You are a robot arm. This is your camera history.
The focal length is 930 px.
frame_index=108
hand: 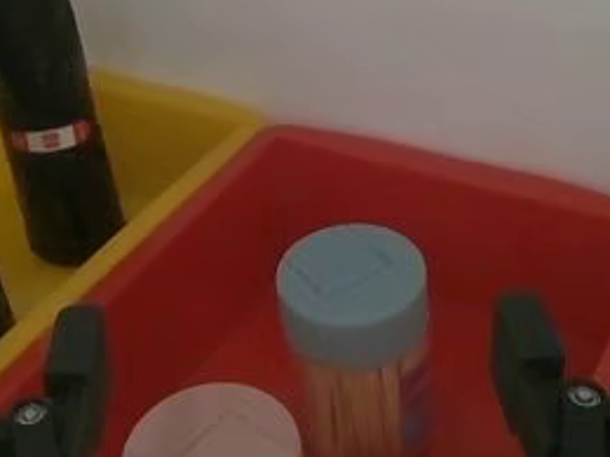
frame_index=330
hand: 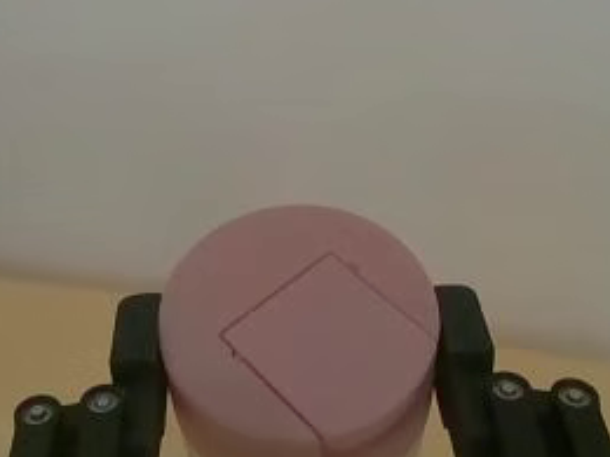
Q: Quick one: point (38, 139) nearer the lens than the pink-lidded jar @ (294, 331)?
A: Nope.
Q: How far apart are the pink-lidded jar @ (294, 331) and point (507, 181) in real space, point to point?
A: Approx. 152 mm.
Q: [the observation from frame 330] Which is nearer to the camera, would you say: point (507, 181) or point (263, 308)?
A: Point (263, 308).
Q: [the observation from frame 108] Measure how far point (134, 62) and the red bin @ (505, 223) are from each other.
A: Approx. 202 mm.
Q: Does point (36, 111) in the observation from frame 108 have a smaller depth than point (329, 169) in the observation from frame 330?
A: Nope.
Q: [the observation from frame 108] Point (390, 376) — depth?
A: Approx. 303 mm.
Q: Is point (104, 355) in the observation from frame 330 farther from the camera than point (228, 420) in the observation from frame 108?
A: Yep.
